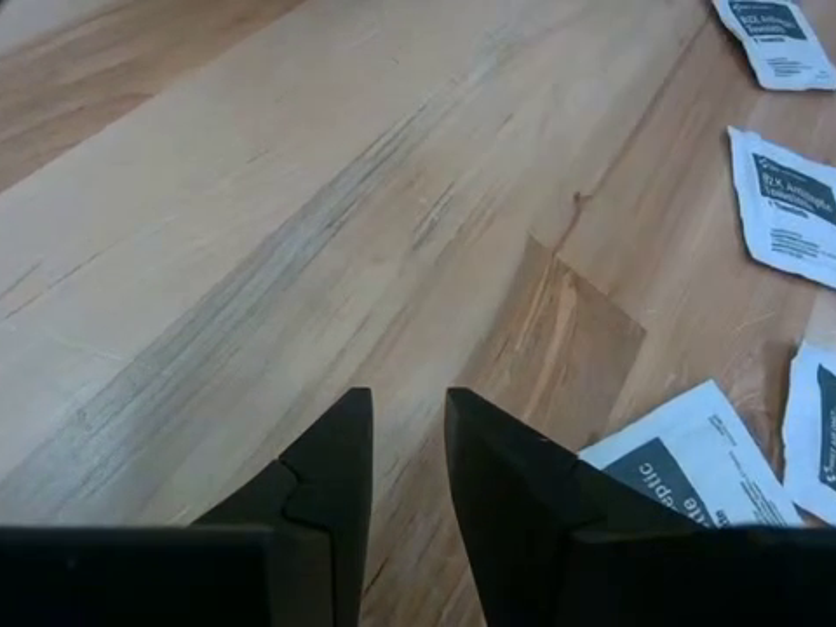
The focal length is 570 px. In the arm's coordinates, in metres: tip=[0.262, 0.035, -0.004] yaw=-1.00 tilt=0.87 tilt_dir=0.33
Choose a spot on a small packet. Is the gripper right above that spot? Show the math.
Small packet: pixel (803, 241)
Spot straight below the gripper: (399, 429)
Gap right in the image ≈ 0.141 m
Gap up in the image ≈ 0.073 m
Image right, in the arm's axes = (cos(yaw), sin(yaw)) = (cos(-1.00), sin(-1.00)) = (0.540, -0.841)
Image up, in the arm's axes = (-sin(yaw), cos(yaw)) = (0.841, 0.540)
Move = gap right * image right + gap up * image up = 0.141 * (0.540, -0.841) + 0.073 * (0.841, 0.540) = (0.138, -0.079) m
Goal = tip + move = (0.262, 0.035) + (0.138, -0.079) = (0.400, -0.044) m
Distance to move = sqrt(0.138^2 + (-0.079)^2) = 0.159 m
Lined up (within 0.02 m)? 0.159 >= 0.02, so no
